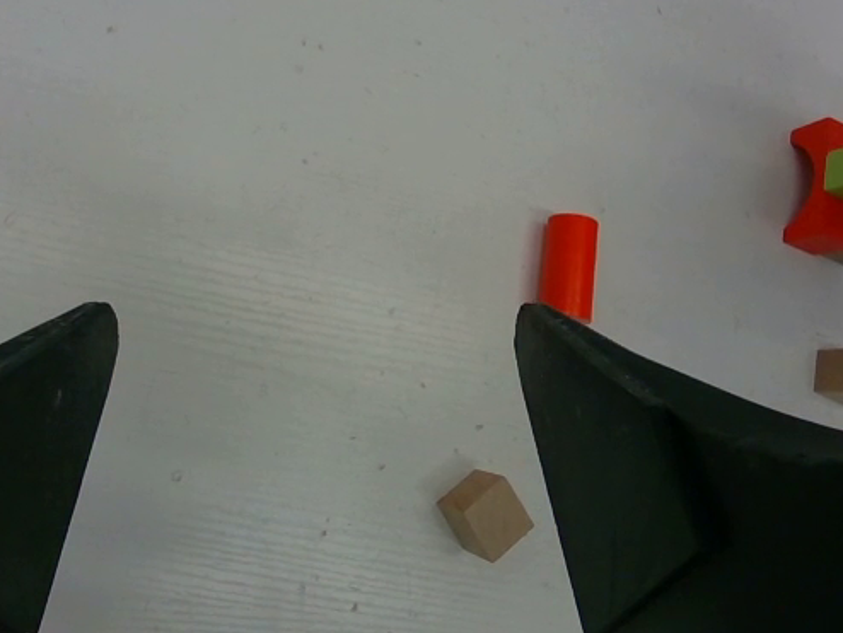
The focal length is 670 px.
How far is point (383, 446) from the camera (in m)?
0.29
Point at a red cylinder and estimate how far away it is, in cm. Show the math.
Position in the image: (569, 267)
Edges: (539, 264), (596, 269)
Apparent span = sqrt((596 - 539)^2 + (269 - 264)^2) = 57 px
Actual span: about 2.7 cm
Distance from the camera = focal length * actual span / apparent span = 670 * 2.7 / 57 = 31.7 cm
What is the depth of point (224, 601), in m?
0.26
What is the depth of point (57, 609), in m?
0.24
